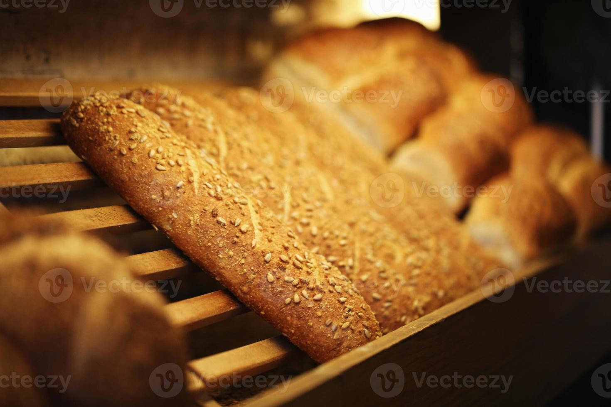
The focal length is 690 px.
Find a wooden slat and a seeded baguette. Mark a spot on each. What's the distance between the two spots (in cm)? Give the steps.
Wooden slat: pixel (241, 362), depth ≈ 52.5 cm
Seeded baguette: pixel (355, 250), depth ≈ 65.7 cm
Difference across the image ≈ 12.2 cm
Depth difference = 65.7 − 52.5 = 13.2 cm
Distance = √(difference across the image² + depth difference²) = √(12.2² + 13.2²) = 18.0 cm
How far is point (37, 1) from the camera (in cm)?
69.8
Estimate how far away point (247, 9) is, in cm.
93.2
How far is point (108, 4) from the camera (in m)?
0.76
